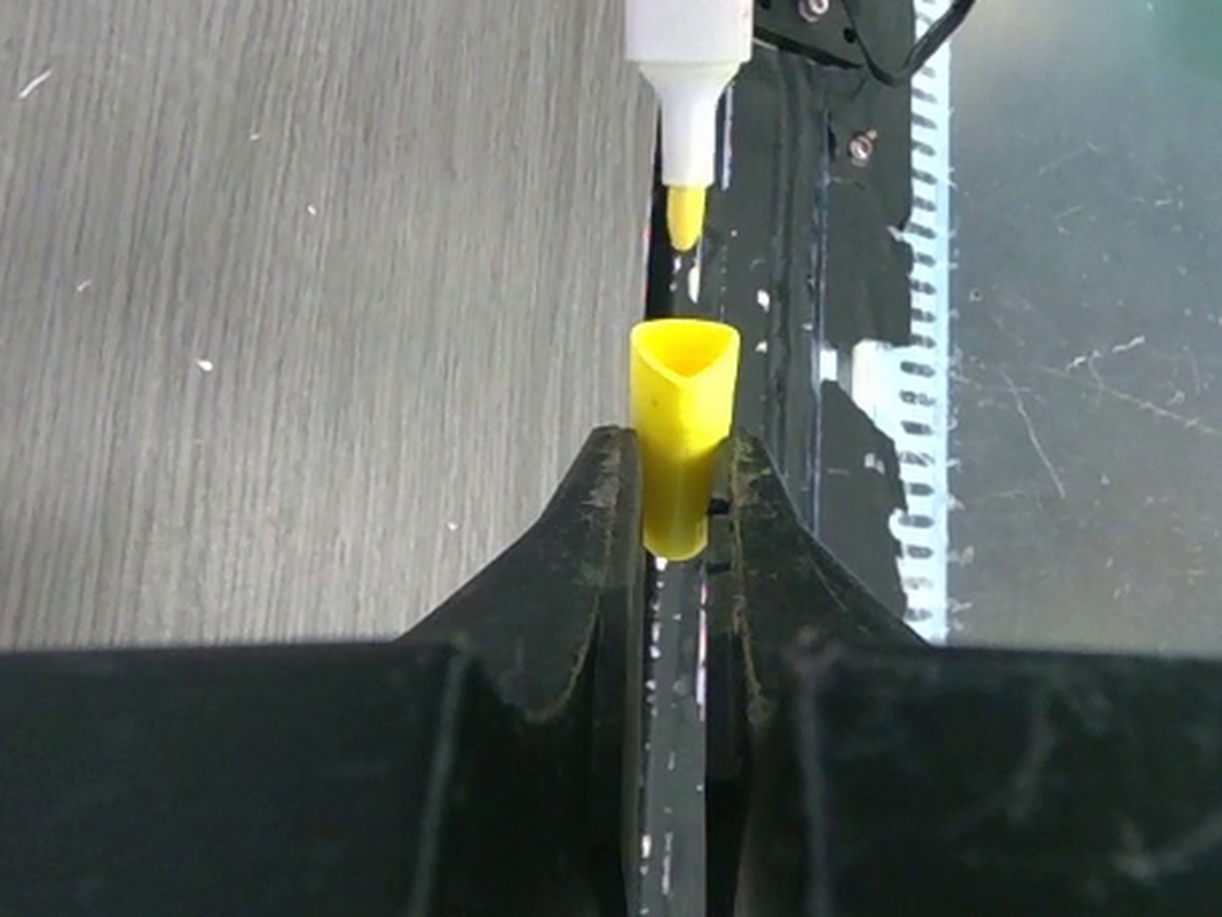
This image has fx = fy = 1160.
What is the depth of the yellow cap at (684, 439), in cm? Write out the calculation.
Actual size ≈ 1.0 cm
Edge pixels: (639, 439), (724, 439)
Size in the image = 724 - 639 = 85 px
Depth = focal length * actual size / size in the image = 1160 * 1.0 / 85 = 13.6 cm
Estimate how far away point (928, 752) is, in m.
0.032
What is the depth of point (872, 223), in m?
0.425
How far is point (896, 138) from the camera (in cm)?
43.9
